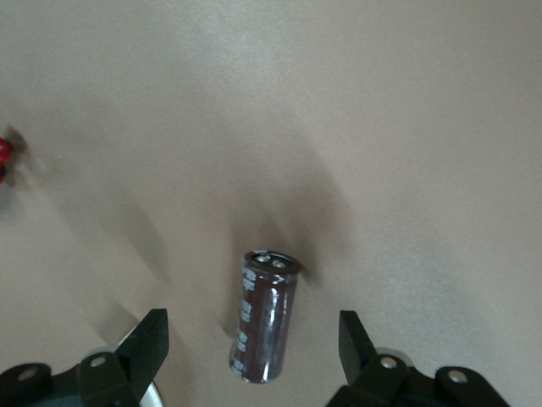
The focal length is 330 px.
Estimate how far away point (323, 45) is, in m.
0.160
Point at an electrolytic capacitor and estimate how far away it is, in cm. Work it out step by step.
Pixel: (264, 316)
Edge pixels: (255, 382), (274, 251)
Span in the image = sqrt((274 - 255)**2 + (382 - 251)**2) = 132 px
Physical span ~ 6.7 cm
Depth = focal length * physical span / span in the image = 330 * 6.7 / 132 = 16.8 cm
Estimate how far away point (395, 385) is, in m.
0.096
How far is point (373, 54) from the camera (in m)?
0.159
